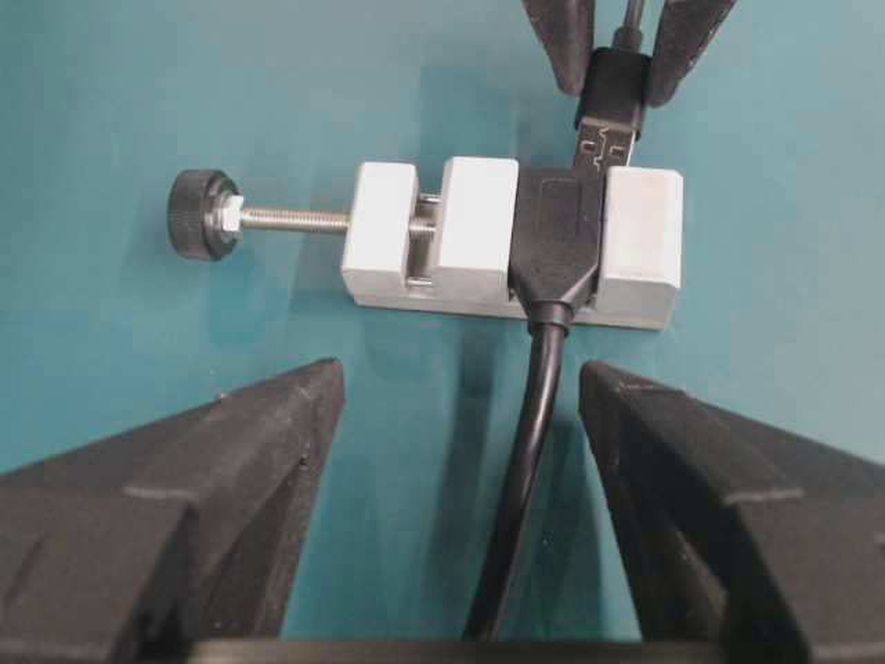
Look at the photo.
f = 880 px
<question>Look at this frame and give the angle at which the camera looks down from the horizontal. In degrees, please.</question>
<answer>66 degrees</answer>
